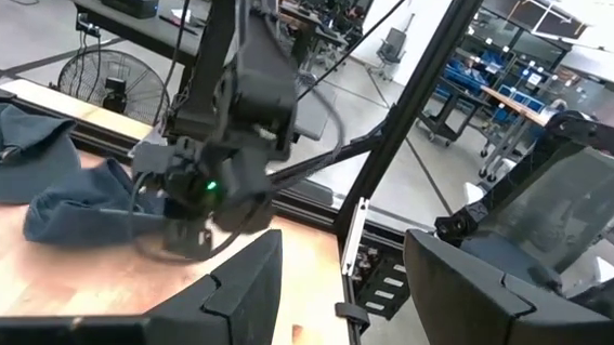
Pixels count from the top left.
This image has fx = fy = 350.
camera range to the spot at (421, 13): 492 cm.
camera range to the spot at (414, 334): 182 cm.
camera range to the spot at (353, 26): 459 cm.
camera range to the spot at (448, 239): 79 cm.
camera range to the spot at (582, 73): 447 cm.
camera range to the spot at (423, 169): 395 cm.
